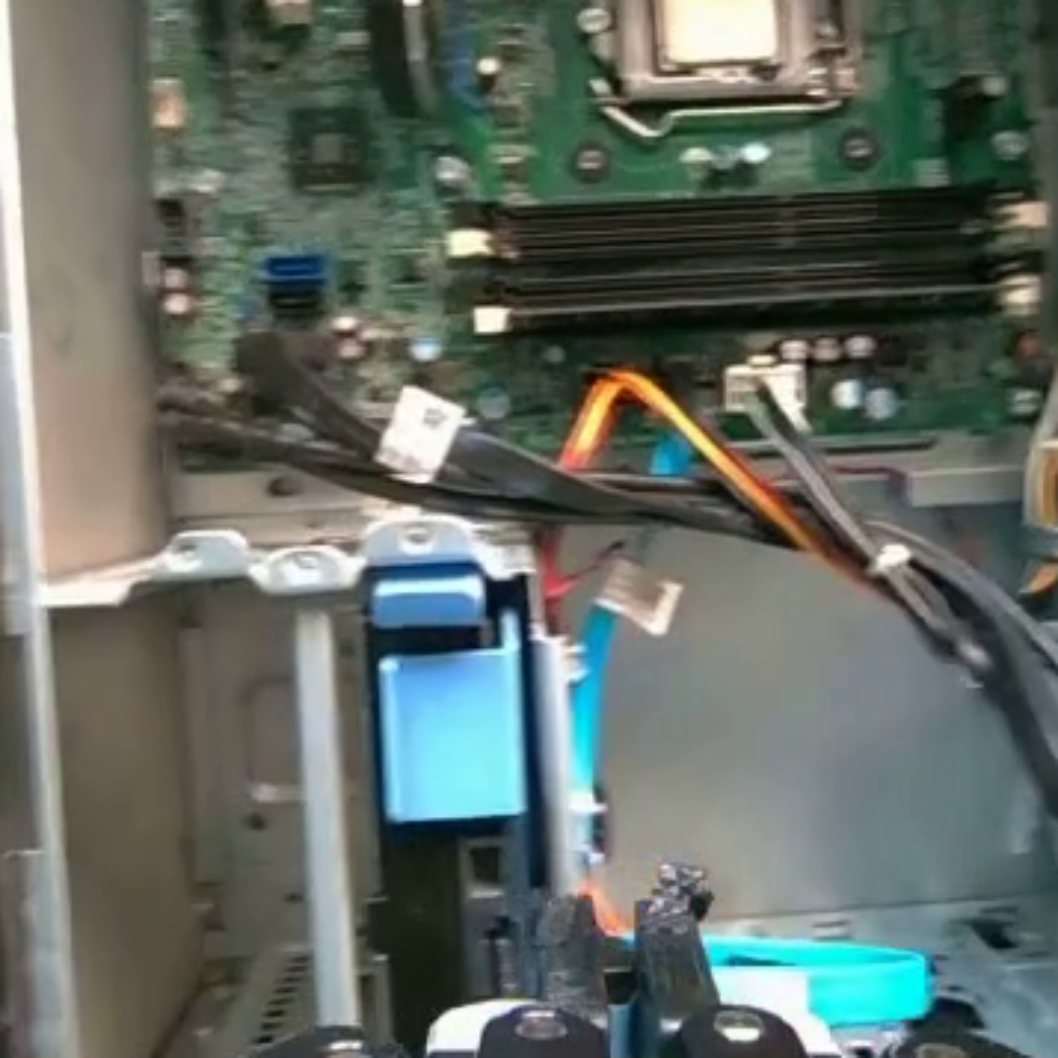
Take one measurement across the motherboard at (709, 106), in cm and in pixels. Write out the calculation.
Physical span ≈ 24.3 cm
Edge pixels: (152, 106), (1029, 106)
Span in pixels = 1029 - 152 = 877 px
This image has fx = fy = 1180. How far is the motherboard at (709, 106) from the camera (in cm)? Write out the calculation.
Distance from the camera = focal length × physical span / span in pixels = 1180 × 24.3 / 877 = 32.7 cm
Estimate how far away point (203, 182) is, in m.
0.32
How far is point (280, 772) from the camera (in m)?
0.34
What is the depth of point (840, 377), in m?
0.32
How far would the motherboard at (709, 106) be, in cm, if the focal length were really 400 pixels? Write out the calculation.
Distance from the camera = focal length × physical span / span in pixels = 400 × 24.3 / 877 = 11.1 cm
